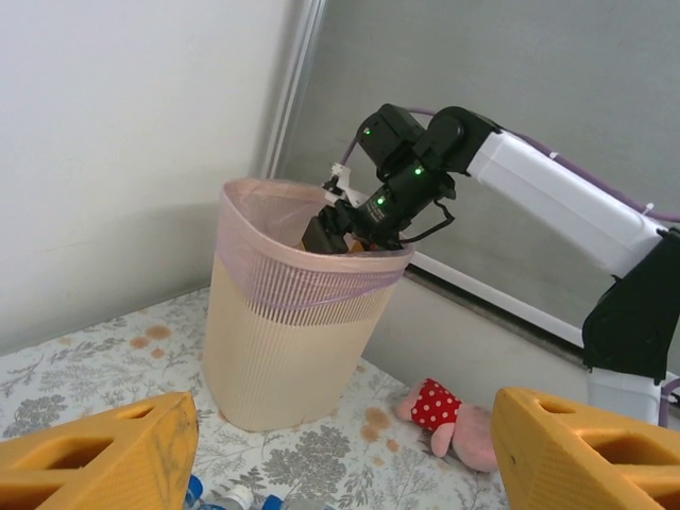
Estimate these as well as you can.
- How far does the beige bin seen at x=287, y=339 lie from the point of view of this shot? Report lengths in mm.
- 516 mm
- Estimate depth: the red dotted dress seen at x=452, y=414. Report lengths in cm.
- 66.2 cm
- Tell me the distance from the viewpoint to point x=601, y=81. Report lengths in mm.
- 640 mm
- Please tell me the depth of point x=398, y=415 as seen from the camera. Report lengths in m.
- 0.704 m
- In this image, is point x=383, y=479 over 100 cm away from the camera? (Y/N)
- N
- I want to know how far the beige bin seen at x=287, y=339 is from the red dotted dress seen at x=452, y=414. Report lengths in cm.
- 32.2 cm
